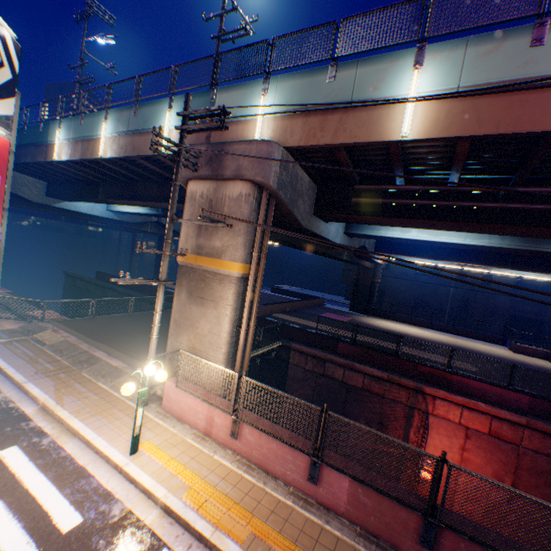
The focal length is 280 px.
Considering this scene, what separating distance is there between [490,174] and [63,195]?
2946 cm

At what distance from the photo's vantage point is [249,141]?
9305 millimetres

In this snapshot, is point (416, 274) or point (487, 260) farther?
point (416, 274)

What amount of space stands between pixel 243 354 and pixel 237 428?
11.3ft

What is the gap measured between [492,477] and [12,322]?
2518 cm

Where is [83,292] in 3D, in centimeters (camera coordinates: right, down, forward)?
(-2147, 187, 3073)

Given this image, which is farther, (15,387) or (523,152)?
(15,387)

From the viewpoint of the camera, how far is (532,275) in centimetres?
2562

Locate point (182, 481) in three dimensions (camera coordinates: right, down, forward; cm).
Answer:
(-214, 477, 638)

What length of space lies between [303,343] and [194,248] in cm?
1071

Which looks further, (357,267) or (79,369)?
(357,267)

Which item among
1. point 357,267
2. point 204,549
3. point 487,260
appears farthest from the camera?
point 357,267

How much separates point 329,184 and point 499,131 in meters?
6.43

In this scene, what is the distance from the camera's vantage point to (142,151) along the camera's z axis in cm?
1331

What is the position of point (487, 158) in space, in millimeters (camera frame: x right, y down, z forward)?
(6512, -3579, 8453)

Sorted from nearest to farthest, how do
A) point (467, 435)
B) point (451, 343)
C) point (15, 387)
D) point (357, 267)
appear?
point (15, 387)
point (467, 435)
point (451, 343)
point (357, 267)

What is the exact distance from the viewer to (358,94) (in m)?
8.39

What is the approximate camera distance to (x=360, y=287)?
122 ft

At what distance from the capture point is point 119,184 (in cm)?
1989

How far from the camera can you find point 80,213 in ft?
95.0

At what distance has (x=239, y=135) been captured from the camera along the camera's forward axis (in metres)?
10.5

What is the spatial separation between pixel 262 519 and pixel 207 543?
1.14 meters

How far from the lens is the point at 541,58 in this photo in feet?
21.0
